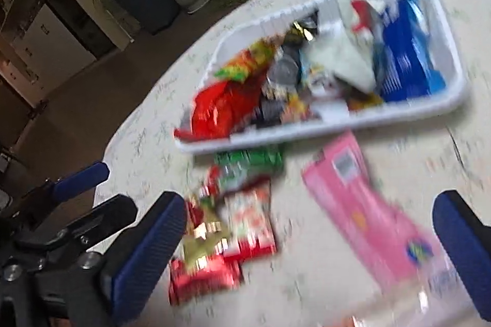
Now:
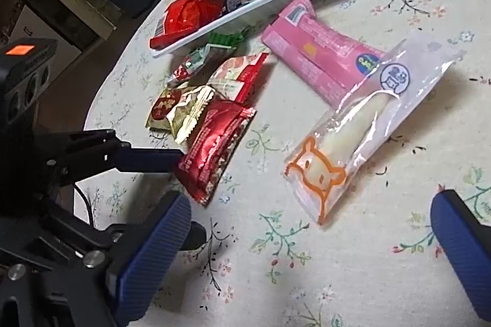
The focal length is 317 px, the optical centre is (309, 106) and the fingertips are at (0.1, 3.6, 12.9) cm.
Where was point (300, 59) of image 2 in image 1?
[347, 224]
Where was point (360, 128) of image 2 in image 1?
[401, 319]
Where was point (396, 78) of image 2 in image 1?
[444, 285]
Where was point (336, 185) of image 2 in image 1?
out of view
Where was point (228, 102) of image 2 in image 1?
[262, 247]
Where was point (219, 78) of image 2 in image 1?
[252, 211]
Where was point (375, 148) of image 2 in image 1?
out of view
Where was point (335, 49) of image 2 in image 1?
[386, 227]
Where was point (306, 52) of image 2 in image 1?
[355, 221]
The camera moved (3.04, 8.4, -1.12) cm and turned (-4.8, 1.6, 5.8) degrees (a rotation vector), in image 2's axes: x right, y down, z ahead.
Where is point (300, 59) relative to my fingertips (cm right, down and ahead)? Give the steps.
Same point in image 1: (347, 224)
Lens distortion: small
With the camera's turn undone = (347, 224) rotated by (4.8, -1.6, -5.8) degrees = (347, 190)
Disparity in y = 190 - 59 = 131 px
Pixels from centre = 190 - 106 = 84 px
Depth = (focal length * move down - pixels from centre * move ahead) / disparity = (317 * 8.4 - 84 * (-1.12)) / 131 = (2662.8 - (-94.08)) / 131 = 2756.88 / 131 = 21.0 cm
Right of the camera = (x - centre x) * depth / focal length = (300 - 309) * 21.0 / 317 = -0.6 cm
Down from the camera = (y - centre y) * depth / focal length = (59 - 106) * 21.0 / 317 = -3.1 cm
From the fingertips = (right, down, depth) - fingertips = (-0.6, -3.1, 21.0) - (0.1, 3.6, 12.9) = (-0.7, -6.7, 8.1) cm
Between the fingers? no
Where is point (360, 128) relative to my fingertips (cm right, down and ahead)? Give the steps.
Same point in image 1: (401, 319)
Lens distortion: too large to triangulate
Depth ~ 15.0 cm
Right of the camera = (x - centre x) * depth / focal length = (360 - 309) * 15.0 / 317 = 2.4 cm
Down from the camera = (y - centre y) * depth / focal length = (128 - 106) * 15.0 / 317 = 1.0 cm
From the fingertips = (right, down, depth) - fingertips = (2.4, 1.0, 15.0) - (0.1, 3.6, 12.9) = (2.3, -2.6, 2.1) cm
Between the fingers? no
